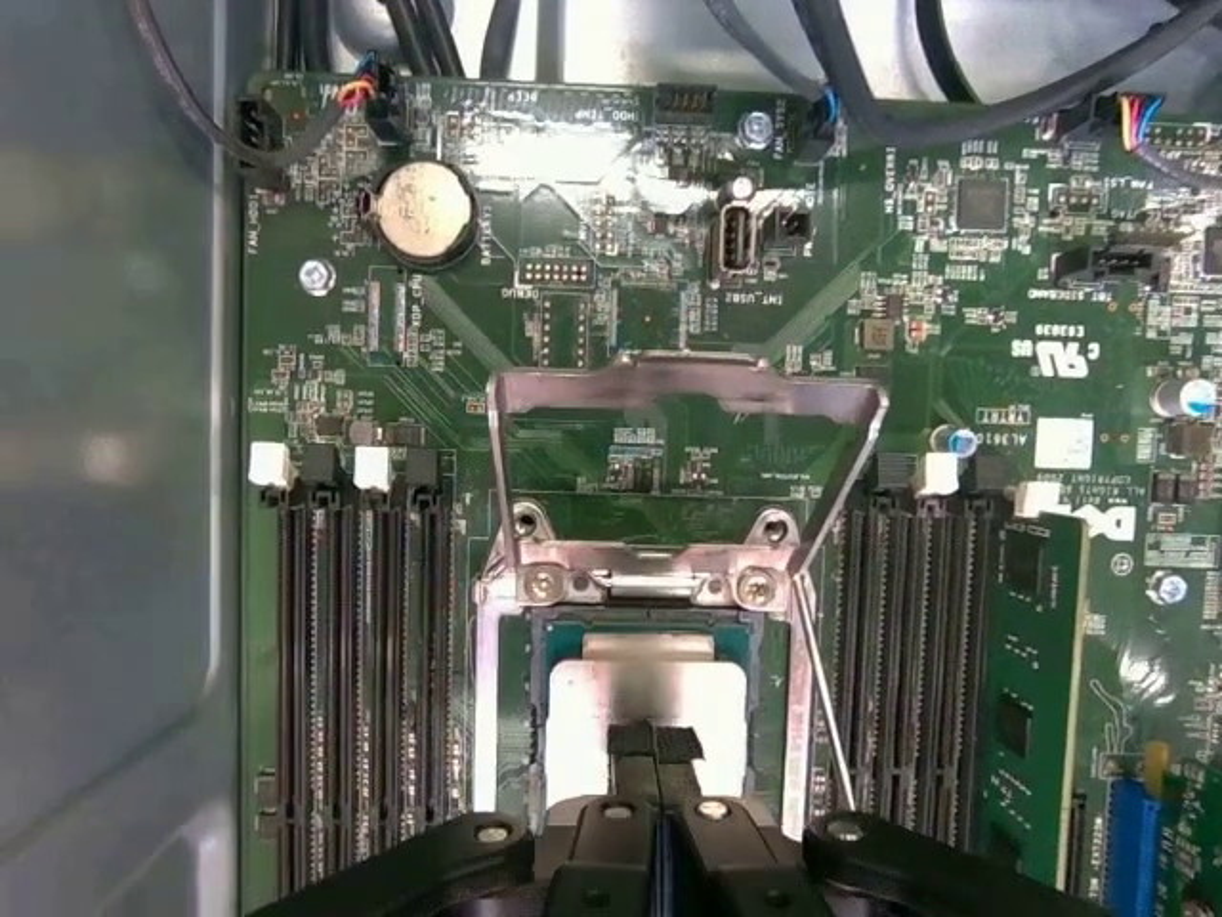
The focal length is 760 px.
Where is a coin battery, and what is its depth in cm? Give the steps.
Location: (424, 213)
Edge pixels: (384, 171), (466, 253)
Span in pixels = sqrt((466 - 384)**2 + (253 - 171)**2) = 116 px
Physical span ~ 2.4 cm
Depth = focal length * physical span / span in pixels = 760 * 2.4 / 116 = 15.7 cm
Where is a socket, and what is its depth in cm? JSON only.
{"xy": [501, 707], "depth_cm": 17.2}
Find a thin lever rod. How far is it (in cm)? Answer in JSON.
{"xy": [825, 707], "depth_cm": 17.5}
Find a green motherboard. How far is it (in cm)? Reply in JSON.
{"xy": [955, 285], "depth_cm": 17.2}
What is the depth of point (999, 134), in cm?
17.1
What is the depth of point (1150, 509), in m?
0.177
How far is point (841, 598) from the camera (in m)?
0.174
